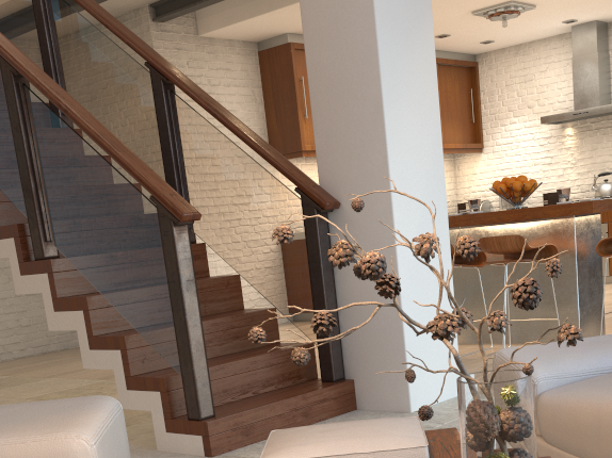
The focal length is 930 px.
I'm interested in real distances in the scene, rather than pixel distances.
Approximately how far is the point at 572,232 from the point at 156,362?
3.03 metres

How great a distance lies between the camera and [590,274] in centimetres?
625

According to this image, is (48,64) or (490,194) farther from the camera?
(490,194)

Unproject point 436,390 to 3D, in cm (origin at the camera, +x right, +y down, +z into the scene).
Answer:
(66, 80, 464)

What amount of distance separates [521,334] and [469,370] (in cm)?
98

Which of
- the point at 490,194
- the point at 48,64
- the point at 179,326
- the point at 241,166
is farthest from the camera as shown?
the point at 490,194

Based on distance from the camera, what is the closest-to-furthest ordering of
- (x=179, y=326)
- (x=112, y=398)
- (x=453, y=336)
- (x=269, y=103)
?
(x=453, y=336) < (x=112, y=398) < (x=179, y=326) < (x=269, y=103)

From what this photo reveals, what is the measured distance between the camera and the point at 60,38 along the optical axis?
604cm

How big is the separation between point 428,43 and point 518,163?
7.35 m

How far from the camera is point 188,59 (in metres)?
9.36

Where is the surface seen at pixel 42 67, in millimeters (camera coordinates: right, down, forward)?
(-1622, -954, 6205)

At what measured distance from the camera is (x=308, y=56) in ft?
15.7

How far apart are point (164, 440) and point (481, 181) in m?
8.65

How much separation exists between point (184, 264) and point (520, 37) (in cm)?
821

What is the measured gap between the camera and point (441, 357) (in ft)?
15.4

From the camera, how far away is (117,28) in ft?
18.4

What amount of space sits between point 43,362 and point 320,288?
4844 mm

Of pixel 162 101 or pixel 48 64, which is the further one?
pixel 48 64

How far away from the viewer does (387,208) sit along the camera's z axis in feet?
14.8

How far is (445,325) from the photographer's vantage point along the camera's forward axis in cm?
140

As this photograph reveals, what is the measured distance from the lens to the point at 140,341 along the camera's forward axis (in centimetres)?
439

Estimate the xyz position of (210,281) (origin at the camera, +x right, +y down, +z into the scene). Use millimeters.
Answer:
(-510, 283, 5072)

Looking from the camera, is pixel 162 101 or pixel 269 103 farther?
pixel 269 103
